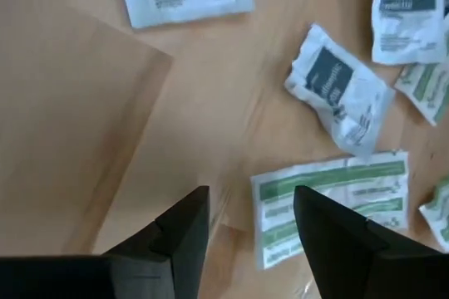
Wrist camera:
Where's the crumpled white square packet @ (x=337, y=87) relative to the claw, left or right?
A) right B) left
A

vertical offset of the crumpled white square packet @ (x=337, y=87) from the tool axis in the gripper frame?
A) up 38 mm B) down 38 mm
A

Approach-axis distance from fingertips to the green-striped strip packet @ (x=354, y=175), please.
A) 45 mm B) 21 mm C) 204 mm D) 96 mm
B

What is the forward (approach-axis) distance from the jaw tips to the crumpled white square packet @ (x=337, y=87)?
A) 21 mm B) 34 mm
B

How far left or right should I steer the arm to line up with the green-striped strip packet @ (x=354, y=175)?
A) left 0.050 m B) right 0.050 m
B

